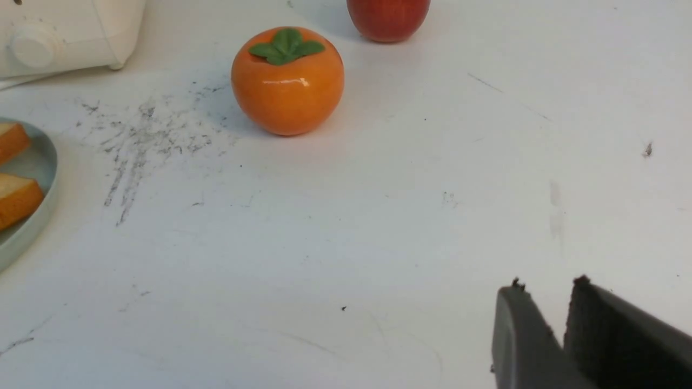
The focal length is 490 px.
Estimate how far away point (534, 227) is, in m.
0.298
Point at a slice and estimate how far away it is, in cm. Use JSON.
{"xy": [15, 141], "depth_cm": 31.8}
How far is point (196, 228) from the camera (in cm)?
30.6
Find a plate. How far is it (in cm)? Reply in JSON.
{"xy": [34, 163], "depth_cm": 34.3}
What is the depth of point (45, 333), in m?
0.253
